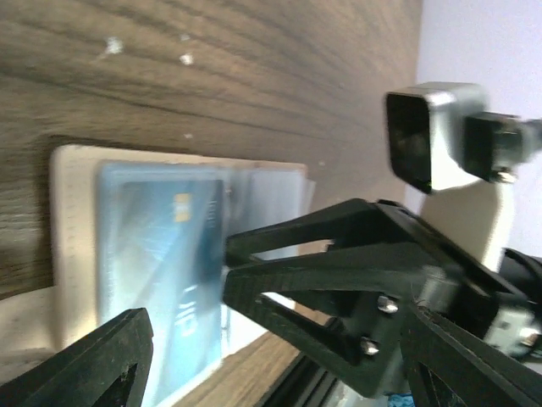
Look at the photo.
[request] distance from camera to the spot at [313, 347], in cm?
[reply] ~13.6 centimetres
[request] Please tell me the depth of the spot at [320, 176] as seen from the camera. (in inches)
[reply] ~10.7 inches
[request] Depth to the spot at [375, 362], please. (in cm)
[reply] ~13.2 centimetres
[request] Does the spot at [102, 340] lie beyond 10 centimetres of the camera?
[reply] No
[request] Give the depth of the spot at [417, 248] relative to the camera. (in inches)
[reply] ~5.2 inches
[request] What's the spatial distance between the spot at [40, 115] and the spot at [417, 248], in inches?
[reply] ~5.3 inches
